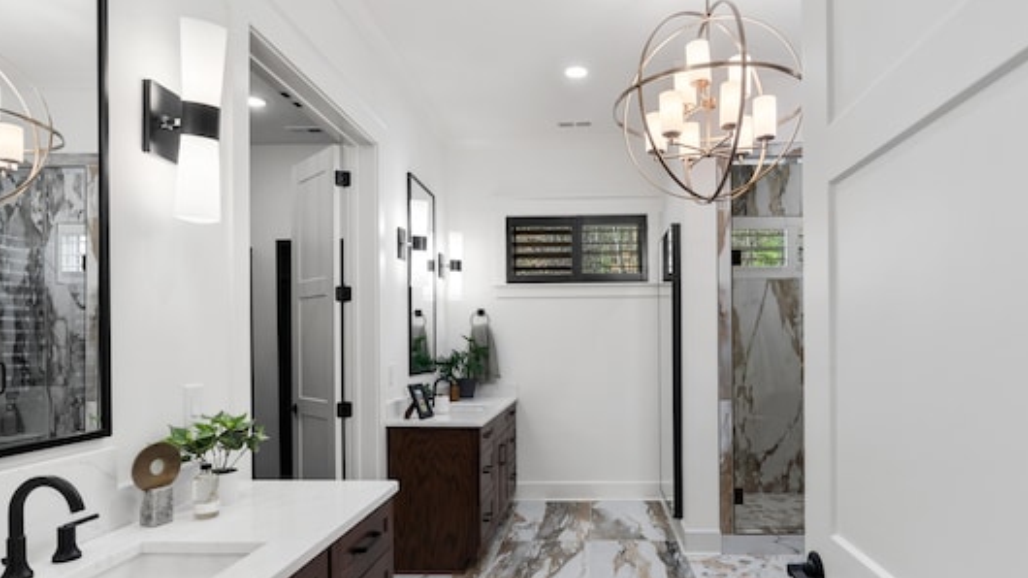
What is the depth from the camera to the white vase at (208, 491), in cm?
153.1
